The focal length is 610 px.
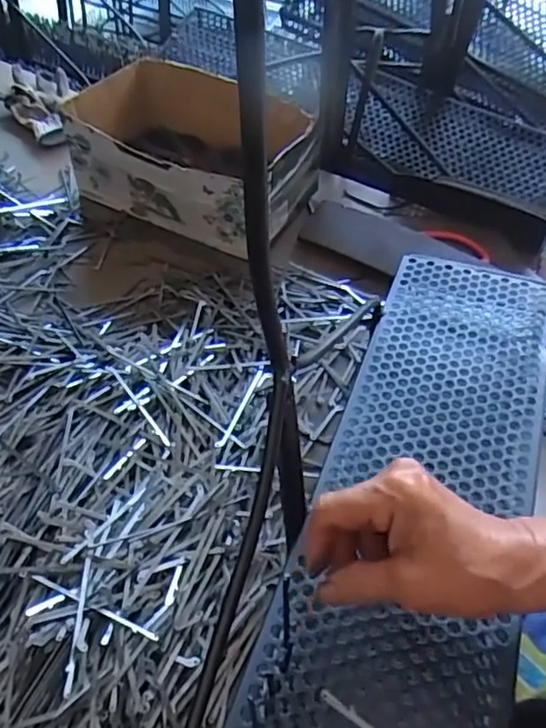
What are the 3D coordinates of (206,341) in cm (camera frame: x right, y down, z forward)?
(-6.7, -2.3, 61.2)

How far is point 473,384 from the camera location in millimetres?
505

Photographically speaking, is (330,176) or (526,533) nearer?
(526,533)

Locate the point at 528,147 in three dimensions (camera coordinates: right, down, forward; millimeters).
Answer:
(348, -295, 839)

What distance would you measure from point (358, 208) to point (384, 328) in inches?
10.70

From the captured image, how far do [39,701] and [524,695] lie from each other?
32.5 cm

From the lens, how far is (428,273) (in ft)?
1.95

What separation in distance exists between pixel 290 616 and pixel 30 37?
1212mm

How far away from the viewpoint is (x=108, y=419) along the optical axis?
54.3cm

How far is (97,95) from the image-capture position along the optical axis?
756mm

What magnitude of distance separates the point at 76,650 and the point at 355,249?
19.78 inches

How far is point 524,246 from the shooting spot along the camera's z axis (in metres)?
0.79

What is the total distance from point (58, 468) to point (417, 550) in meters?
0.31

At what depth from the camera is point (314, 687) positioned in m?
0.36

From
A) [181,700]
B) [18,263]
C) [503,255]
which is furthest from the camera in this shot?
[503,255]

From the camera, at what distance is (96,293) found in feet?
2.23

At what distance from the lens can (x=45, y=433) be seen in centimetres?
54.4

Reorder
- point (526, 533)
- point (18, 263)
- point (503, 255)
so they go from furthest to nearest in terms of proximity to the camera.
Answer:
point (503, 255), point (18, 263), point (526, 533)

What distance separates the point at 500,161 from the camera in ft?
2.74

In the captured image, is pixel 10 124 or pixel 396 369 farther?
pixel 10 124

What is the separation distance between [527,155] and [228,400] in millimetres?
563

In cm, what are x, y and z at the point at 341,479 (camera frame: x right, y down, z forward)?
(5.0, 8.3, 45.2)

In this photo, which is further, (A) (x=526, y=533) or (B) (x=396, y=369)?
(B) (x=396, y=369)
